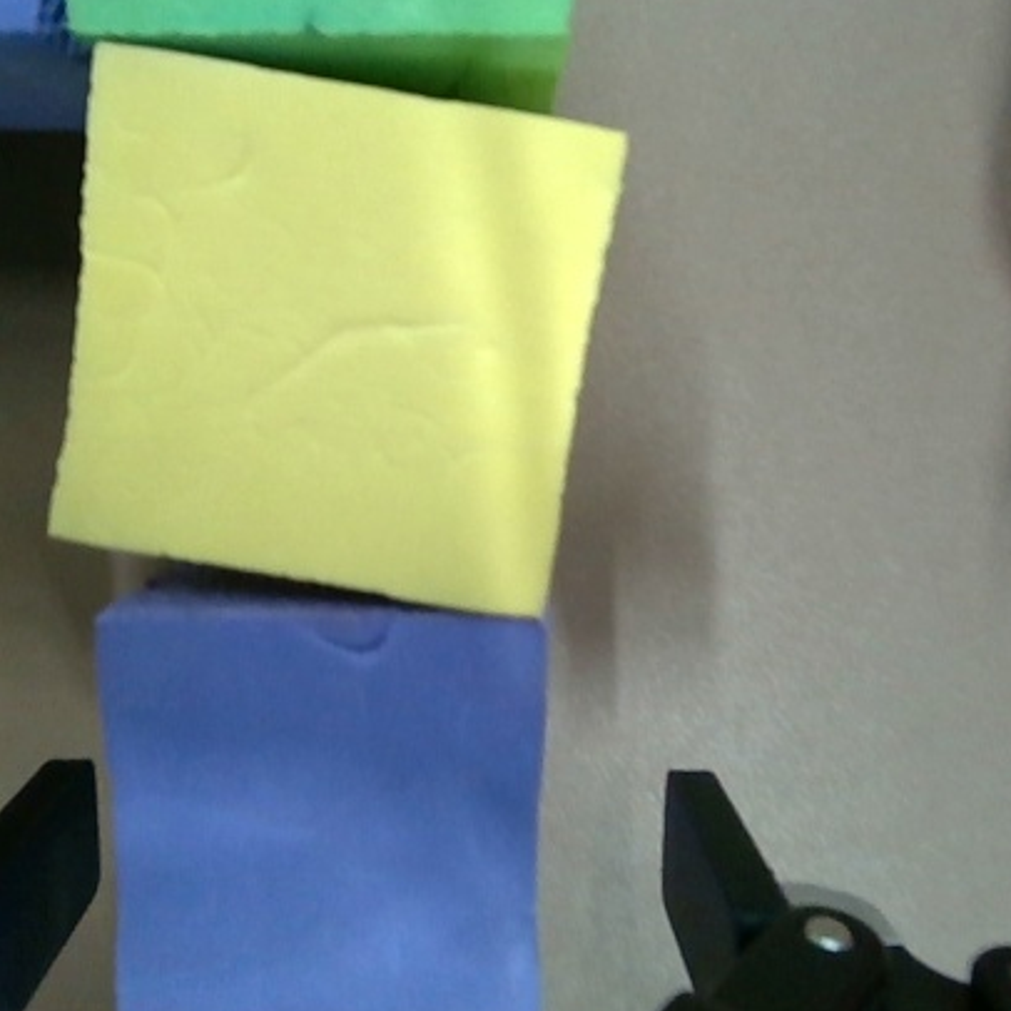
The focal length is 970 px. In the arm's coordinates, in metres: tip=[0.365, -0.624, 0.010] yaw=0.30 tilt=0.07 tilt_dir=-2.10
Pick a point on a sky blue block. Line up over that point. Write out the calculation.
Sky blue block: at (327, 760)
Where the gripper would land: (383, 818)
Gap right in the picture ≈ -0.002 m
Gap up in the picture ≈ 0.029 m
Picture right, in the arm's axes = (cos(yaw), sin(yaw)) = (cos(0.30), sin(0.30)) = (0.955, 0.296)
Picture up, in the arm's axes = (-sin(yaw), cos(yaw)) = (-0.296, 0.955)
Move = gap right × picture right + gap up × picture up = -0.002 × (0.955, 0.296) + 0.029 × (-0.296, 0.955) = (-0.010, 0.027) m
Goal = tip + move = (0.365, -0.624) + (-0.010, 0.027) = (0.355, -0.597) m
Distance to move = √((-0.010)² + 0.027²) = 0.029 m
Lined up before moving (within 0.02 m)? 0.029 ≥ 0.02, so no
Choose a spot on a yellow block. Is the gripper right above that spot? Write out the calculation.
Yellow block: at (332, 317)
Where the gripper would land: (383, 818)
Gap right in the picture ≈ 0.001 m
Gap up in the picture ≈ 0.084 m
Picture right, in the arm's axes = (cos(yaw), sin(yaw)) = (cos(0.30), sin(0.30)) = (0.955, 0.296)
Picture up, in the arm's axes = (-sin(yaw), cos(yaw)) = (-0.296, 0.955)
Move = gap right × picture right + gap up × picture up = 0.001 × (0.955, 0.296) + 0.084 × (-0.296, 0.955) = (-0.024, 0.081) m
Goal = tip + move = (0.365, -0.624) + (-0.024, 0.081) = (0.341, -0.543) m
Distance to move = √((-0.024)² + 0.081²) = 0.084 m
Lined up (within 0.02 m)? 0.084 ≥ 0.02, so no
